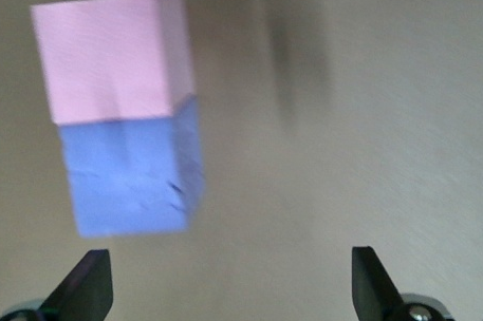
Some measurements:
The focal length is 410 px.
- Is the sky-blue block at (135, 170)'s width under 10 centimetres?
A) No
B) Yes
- B
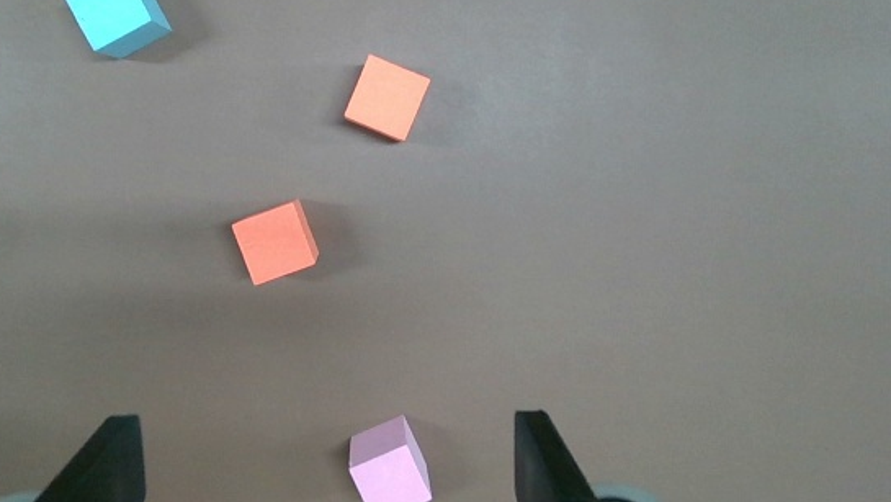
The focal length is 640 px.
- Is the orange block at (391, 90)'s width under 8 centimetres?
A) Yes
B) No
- A
